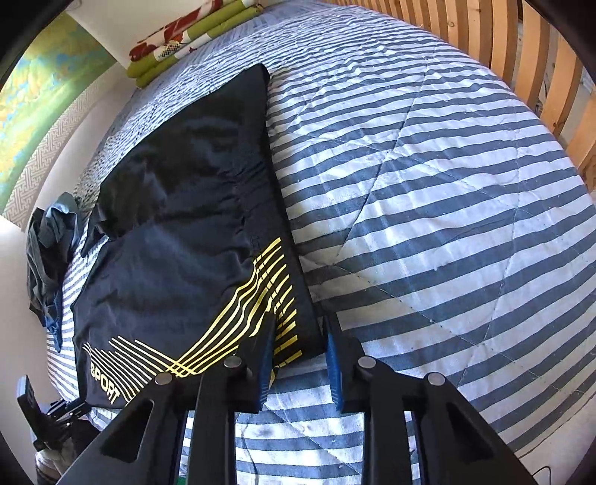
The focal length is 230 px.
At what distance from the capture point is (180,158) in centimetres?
23.5

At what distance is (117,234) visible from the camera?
24.5 cm

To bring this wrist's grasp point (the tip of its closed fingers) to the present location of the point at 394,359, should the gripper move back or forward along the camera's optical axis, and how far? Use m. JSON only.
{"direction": "back", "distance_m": 0.019}

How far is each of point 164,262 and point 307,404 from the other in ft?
0.558

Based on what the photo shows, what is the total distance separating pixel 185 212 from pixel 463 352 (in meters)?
0.243

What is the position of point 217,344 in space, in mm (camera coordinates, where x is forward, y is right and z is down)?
(146, -57, 61)

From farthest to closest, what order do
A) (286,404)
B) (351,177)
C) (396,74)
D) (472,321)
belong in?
1. (396,74)
2. (351,177)
3. (286,404)
4. (472,321)

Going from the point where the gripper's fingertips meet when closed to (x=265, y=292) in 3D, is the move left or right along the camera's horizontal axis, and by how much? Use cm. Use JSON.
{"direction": "left", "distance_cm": 2.2}

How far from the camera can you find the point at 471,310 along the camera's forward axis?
10.1cm

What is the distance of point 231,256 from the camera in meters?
0.163

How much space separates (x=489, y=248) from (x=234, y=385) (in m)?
0.154

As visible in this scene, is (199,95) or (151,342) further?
(199,95)

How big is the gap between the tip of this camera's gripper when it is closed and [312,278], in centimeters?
2.8

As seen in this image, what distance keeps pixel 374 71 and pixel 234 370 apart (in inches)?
11.94

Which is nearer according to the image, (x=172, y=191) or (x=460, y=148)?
(x=460, y=148)

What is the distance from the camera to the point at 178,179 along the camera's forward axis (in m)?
0.220

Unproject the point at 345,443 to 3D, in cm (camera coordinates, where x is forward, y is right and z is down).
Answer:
(10.0, 2.7, 10.9)

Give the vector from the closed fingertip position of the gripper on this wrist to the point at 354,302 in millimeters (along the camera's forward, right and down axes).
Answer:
(0, 31, -10)

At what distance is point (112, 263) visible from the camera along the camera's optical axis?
0.230m

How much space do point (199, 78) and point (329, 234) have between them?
1.753ft

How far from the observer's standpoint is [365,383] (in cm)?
7.0

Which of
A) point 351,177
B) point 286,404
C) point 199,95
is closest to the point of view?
point 286,404

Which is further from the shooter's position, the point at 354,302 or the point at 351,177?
the point at 351,177

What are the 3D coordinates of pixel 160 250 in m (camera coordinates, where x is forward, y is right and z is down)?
(0.195, -0.135, -0.007)

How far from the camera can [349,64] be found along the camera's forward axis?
0.688ft

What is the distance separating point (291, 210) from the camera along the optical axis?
6.52 inches

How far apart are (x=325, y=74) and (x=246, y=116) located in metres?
0.115
